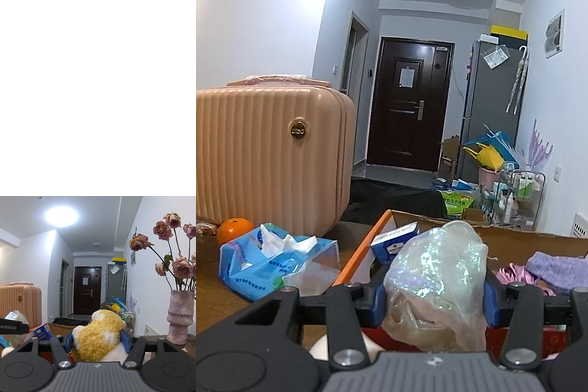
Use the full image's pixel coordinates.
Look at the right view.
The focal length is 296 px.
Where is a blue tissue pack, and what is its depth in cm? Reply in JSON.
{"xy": [276, 259], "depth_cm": 27.8}
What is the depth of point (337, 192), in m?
0.435
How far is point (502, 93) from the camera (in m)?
2.767
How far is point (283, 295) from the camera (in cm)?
8.7
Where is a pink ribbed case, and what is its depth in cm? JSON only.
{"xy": [265, 149], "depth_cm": 36.2}
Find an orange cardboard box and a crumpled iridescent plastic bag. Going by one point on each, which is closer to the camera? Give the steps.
Orange cardboard box: pixel (358, 258), depth ≈ 27.7 cm
Crumpled iridescent plastic bag: pixel (437, 275), depth ≈ 11.8 cm
Compare the depths: 11.8 < 27.7
Closer to the camera: crumpled iridescent plastic bag
